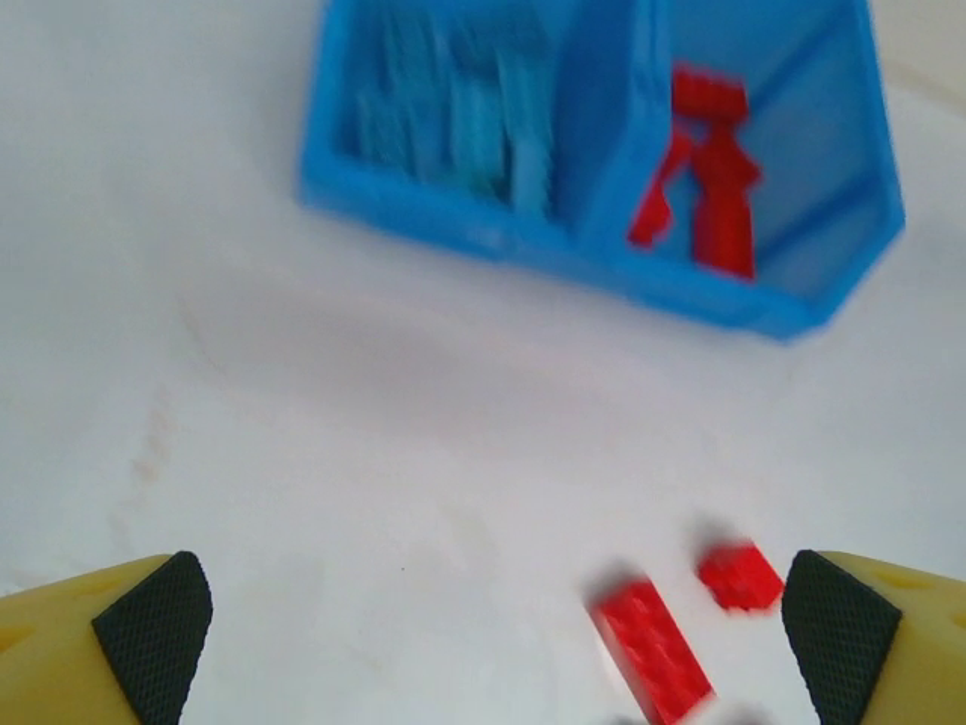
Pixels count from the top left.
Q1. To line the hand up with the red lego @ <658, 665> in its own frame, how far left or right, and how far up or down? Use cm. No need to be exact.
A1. Move 8 cm to the right and 18 cm down.

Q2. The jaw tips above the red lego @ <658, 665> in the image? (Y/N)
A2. Y.

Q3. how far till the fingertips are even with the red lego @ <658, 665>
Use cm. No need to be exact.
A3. Something like 12 cm.

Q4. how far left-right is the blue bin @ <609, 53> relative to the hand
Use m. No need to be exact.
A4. Around 0.06 m to the right.

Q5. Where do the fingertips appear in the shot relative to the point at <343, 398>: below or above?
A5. In the shot, the fingertips are below the point at <343, 398>.

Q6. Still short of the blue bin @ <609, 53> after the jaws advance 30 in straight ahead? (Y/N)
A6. N.

